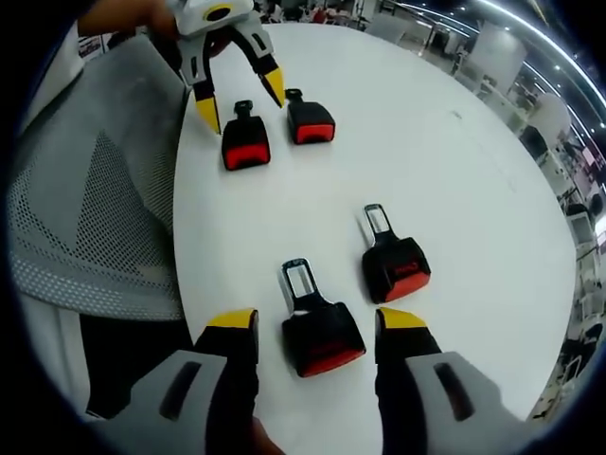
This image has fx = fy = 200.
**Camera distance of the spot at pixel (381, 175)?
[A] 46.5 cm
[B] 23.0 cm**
[B]

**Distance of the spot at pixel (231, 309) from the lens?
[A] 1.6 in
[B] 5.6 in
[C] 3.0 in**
[B]

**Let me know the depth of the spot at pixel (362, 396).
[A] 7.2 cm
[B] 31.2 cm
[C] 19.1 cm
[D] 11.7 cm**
[D]

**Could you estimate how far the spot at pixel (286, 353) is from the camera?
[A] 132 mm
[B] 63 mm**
[A]

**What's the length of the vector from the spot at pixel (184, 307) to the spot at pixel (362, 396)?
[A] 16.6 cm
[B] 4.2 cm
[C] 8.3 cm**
[A]

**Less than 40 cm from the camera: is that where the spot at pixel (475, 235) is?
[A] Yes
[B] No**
[A]

